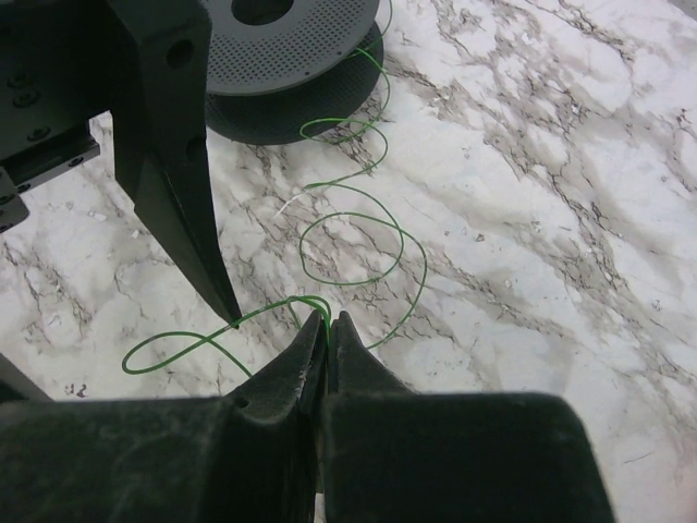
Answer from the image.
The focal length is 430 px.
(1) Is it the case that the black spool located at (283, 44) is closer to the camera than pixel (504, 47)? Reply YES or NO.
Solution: YES.
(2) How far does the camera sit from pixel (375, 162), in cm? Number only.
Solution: 36.7
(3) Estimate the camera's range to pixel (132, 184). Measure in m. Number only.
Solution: 0.150
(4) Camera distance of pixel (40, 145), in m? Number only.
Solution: 0.147
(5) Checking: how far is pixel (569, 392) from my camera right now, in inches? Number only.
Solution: 11.3
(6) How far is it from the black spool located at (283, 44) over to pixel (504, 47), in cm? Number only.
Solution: 20.7
